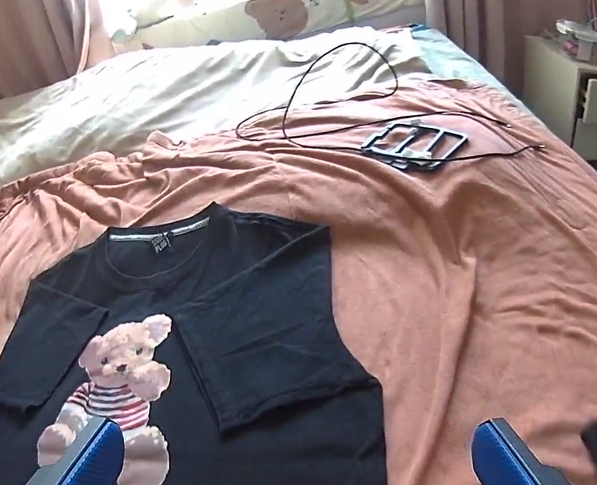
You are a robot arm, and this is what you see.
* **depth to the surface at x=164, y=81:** 101.1 centimeters.
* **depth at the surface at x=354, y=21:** 135.0 centimeters.
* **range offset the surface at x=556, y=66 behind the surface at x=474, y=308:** 65.1 centimeters.
